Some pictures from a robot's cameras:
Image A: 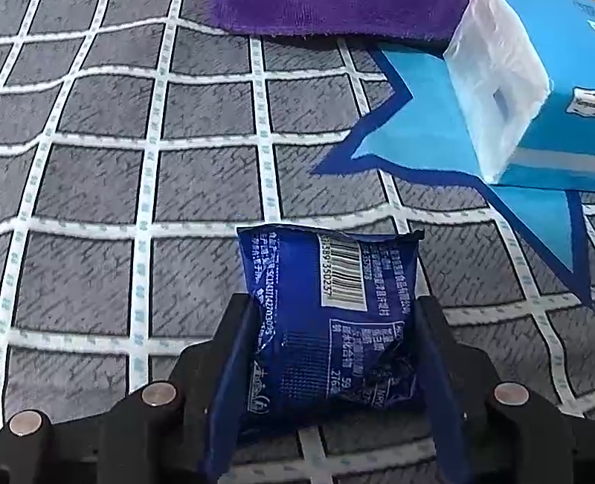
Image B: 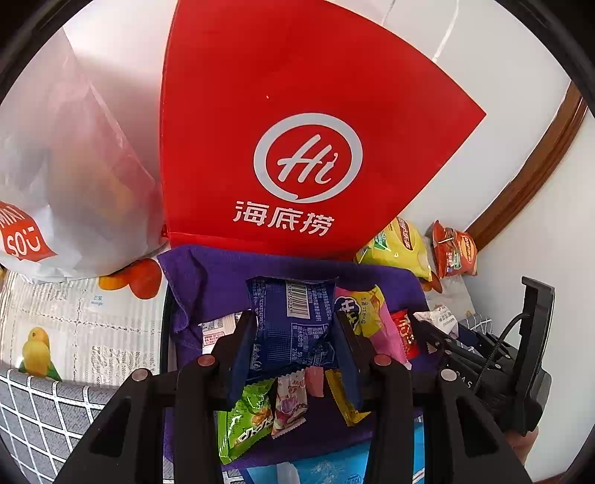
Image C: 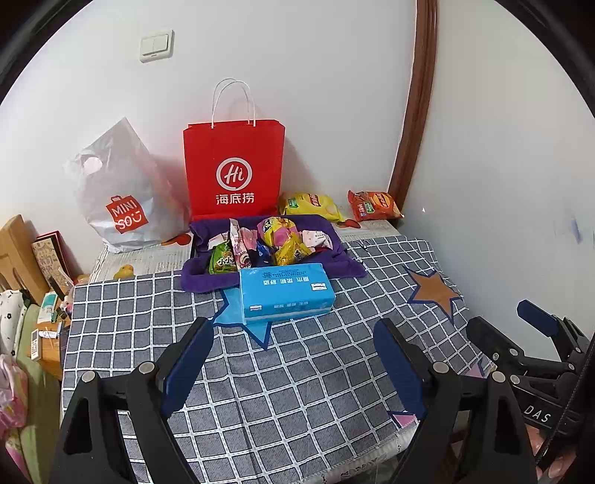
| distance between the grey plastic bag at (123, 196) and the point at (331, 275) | 49.2 cm |
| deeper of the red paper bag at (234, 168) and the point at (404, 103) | the point at (404, 103) |
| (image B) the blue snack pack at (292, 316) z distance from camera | 11.3 cm |
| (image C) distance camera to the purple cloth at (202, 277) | 39.9 cm |
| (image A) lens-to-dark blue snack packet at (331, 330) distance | 11.1 cm |
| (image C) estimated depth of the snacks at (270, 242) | 50.3 cm |
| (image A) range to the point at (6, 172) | 14.6 cm |
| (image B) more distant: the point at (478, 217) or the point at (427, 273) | the point at (478, 217) |
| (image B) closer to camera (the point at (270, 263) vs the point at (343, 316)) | the point at (343, 316) |
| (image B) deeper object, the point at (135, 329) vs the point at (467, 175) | the point at (467, 175) |
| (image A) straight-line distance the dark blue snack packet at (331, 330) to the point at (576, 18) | 15.5 cm |
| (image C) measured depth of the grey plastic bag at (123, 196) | 38.5 cm |
